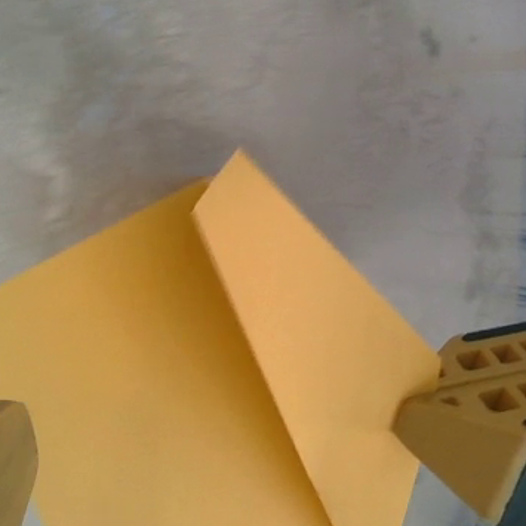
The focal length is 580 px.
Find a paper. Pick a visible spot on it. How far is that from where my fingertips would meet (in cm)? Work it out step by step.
Where the fingertips would meet: pixel (276, 418), depth ≈ 9.4 cm
Paper: pixel (196, 449), depth ≈ 18.6 cm
Forward = object depth - fingertip depth = 18.6 - 9.4 = 9.2 cm
Right of the fingertips ≈ -2.5 cm
Down from the fingertips ≈ 4.4 cm
Distance = √(forward² + right² + down²) = √(9.2² + (-2.5)² + 4.4²) = 10.5 cm
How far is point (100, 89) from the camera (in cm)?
17.0
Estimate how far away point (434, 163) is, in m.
0.414
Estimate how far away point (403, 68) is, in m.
0.356
